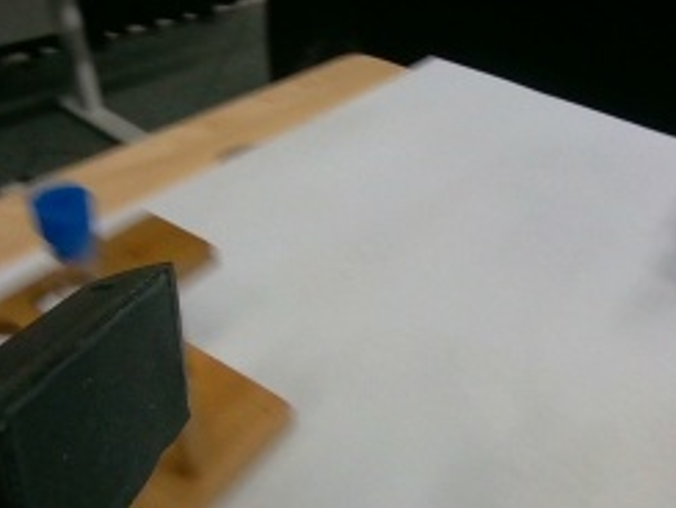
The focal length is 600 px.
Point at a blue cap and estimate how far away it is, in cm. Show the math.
Pixel: (62, 202)
Edge pixels: (57, 187), (75, 257)
Size in pixels = √((75 − 57)² + (257 − 187)²) = 72 px
Actual size ≈ 2.1 cm
Depth = focal length × actual size / size in pixels = 600 × 2.1 / 72 = 17.5 cm
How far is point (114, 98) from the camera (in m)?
1.811
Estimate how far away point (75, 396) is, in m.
0.065
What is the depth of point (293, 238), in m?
0.367
